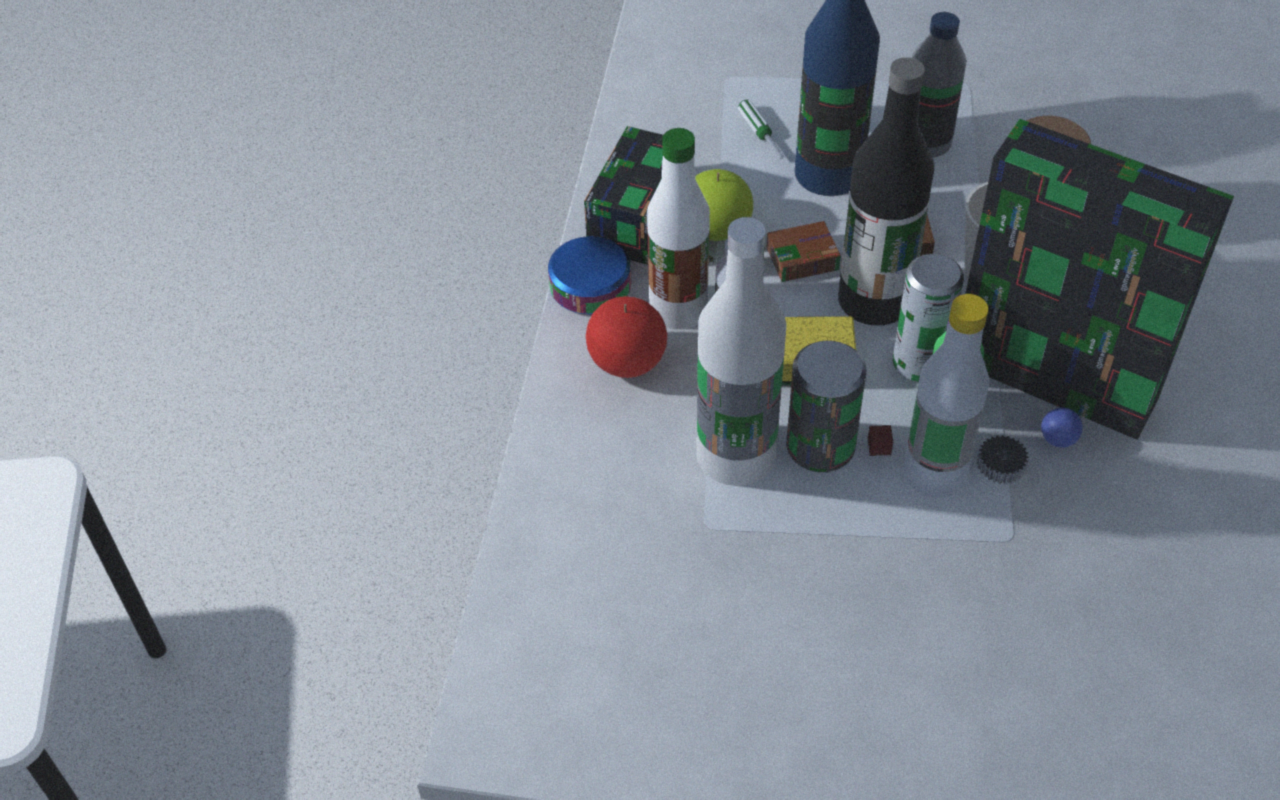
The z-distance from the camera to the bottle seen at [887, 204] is 1.50 meters.
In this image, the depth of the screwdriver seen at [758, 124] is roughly 1.80 meters.
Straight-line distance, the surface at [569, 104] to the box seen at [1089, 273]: 1.90 meters.
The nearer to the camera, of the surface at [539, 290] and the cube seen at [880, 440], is the cube seen at [880, 440].
